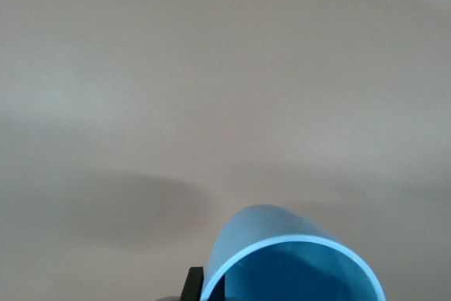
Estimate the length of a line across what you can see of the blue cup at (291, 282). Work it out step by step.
Physical span ~ 7.1 cm
Edge pixels: (204, 281), (379, 284)
Span in pixels = sqrt((379 - 204)**2 + (284 - 281)**2) = 175 px
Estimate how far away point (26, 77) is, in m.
0.297
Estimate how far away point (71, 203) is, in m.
0.315
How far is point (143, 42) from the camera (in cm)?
29.9
